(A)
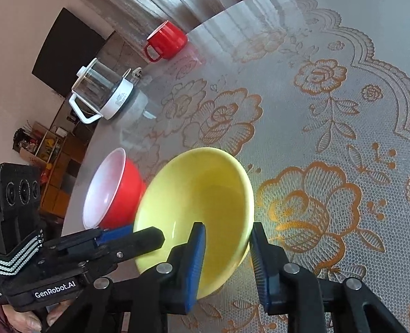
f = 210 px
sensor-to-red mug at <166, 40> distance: 18.4 inches.
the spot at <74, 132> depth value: 94.7 inches.
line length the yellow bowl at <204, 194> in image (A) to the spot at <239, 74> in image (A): 7.0 inches.
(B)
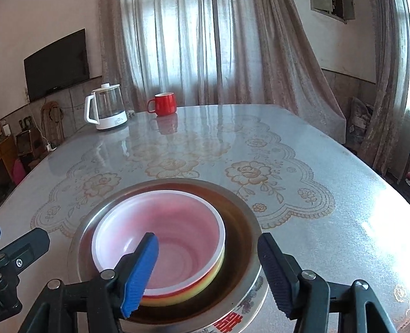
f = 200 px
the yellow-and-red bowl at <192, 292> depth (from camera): 4.5 inches.
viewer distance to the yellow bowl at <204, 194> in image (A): 6.8 inches.
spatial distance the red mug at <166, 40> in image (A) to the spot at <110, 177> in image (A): 15.2 inches.
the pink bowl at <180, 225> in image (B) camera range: 7.8 inches.
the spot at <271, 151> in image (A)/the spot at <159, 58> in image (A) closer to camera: The spot at <271, 151> in image (A).
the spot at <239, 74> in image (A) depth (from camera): 10.3 inches.
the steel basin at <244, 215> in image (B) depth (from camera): 6.8 inches.
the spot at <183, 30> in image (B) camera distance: 59.2 inches.
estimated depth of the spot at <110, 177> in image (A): 11.3 inches.
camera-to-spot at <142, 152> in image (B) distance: 18.9 inches.
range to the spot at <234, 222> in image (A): 5.6 inches.
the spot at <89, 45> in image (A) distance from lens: 60.6 inches.
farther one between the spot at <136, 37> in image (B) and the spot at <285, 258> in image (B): The spot at <136, 37> in image (B).
